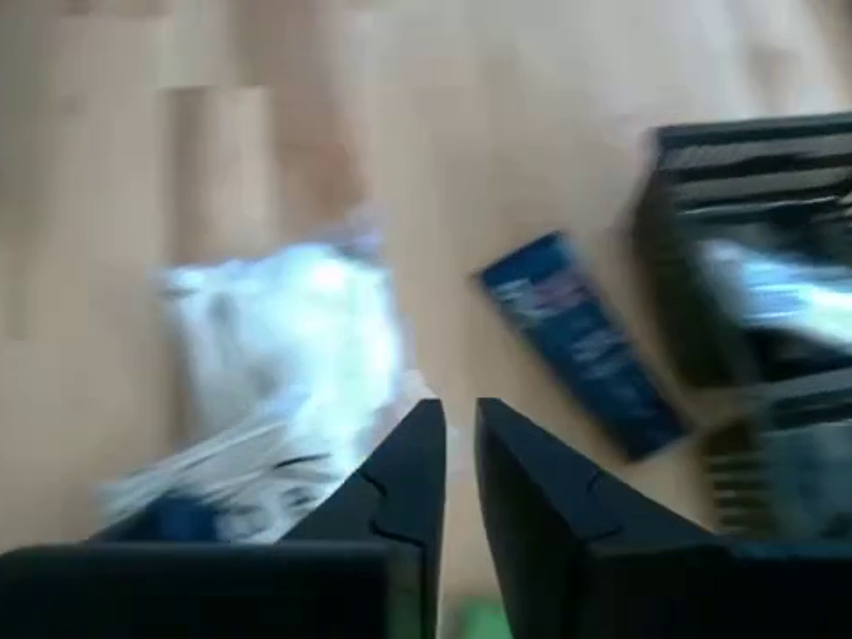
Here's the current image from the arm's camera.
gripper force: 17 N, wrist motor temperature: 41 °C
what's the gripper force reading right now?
the gripper force is reading 17 N.
Which one is farther, camera-wise: the white packet at column 299, row 362 or the object at column 579, row 362? Return JSON.
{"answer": "object at column 579, row 362"}
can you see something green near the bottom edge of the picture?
yes, there's a bit of green at the bottom between the gripper's jaws.
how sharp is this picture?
pretty blurry, looks like motion blur
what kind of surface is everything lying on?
a light wooden surface
Exceeds 5 centimeters in width: the object at column 579, row 362? Return JSON.
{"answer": false}
